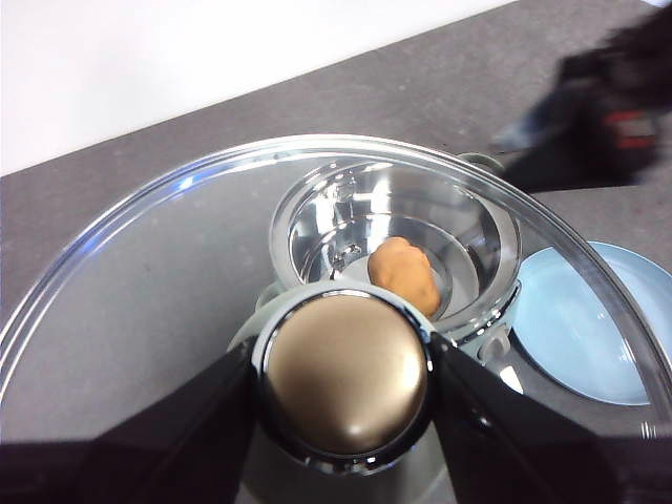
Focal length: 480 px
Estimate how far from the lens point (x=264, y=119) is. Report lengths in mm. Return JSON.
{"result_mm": 792}
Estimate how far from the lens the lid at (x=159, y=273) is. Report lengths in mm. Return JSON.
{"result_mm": 597}
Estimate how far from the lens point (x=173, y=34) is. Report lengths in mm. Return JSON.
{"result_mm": 706}
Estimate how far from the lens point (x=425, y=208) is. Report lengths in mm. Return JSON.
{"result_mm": 465}
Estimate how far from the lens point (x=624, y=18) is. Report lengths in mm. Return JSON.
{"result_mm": 939}
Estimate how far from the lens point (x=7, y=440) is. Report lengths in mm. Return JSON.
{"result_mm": 486}
